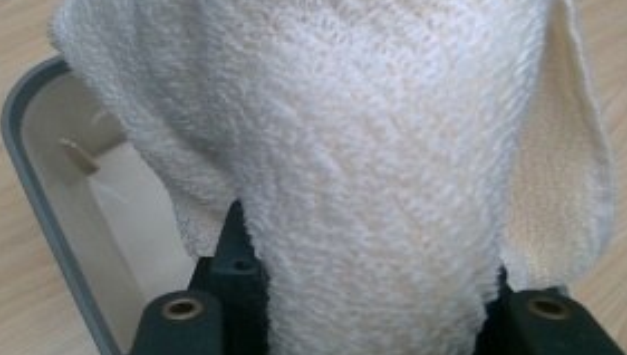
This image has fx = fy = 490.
estimated depth of the spot at x=41, y=103 (centimeters): 26.4
est. distance the spot at x=476, y=213 to the spot at x=41, y=103 (centimeters): 26.5
the spot at x=126, y=206 camera distance (centimeters): 31.7
